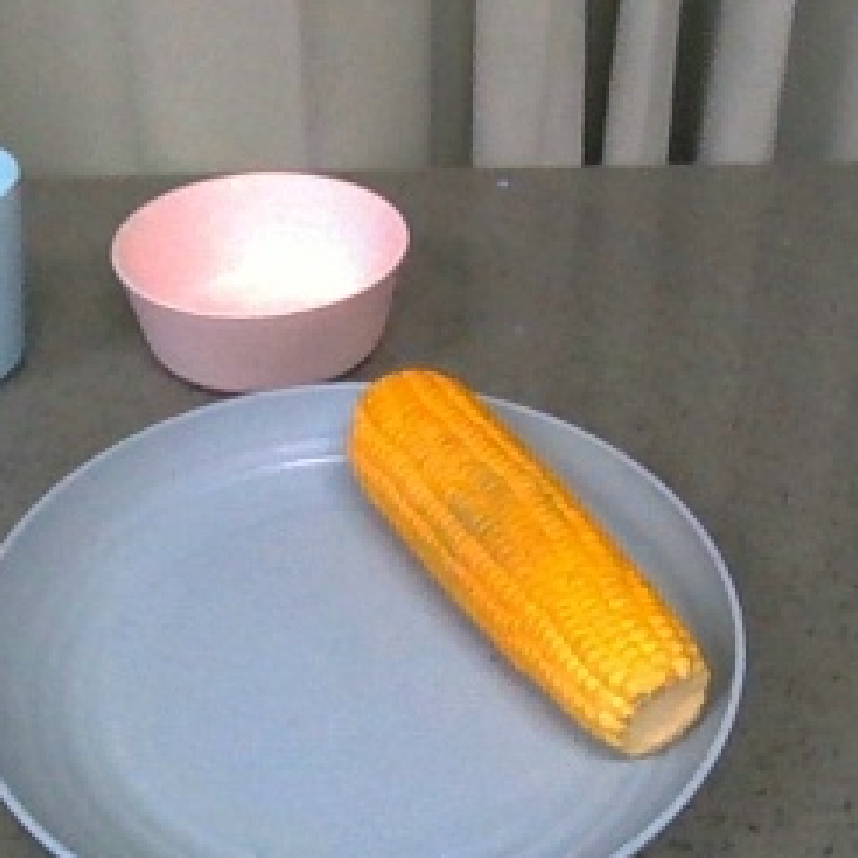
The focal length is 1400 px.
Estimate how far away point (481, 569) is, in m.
0.412
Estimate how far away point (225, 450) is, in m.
0.499
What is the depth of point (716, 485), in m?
0.510
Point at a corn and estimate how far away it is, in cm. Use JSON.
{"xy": [506, 537], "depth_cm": 41.1}
